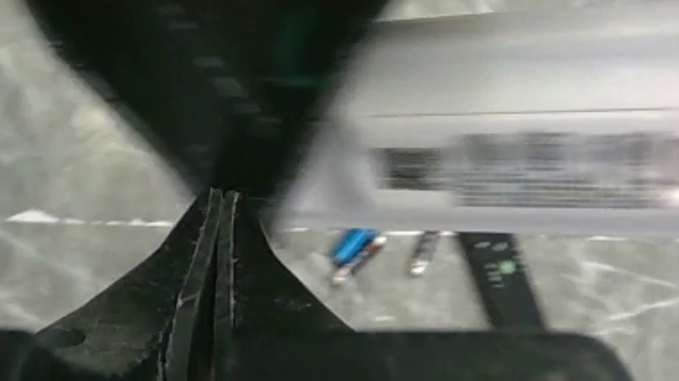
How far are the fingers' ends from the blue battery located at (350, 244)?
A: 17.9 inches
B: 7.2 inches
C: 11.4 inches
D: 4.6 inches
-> C
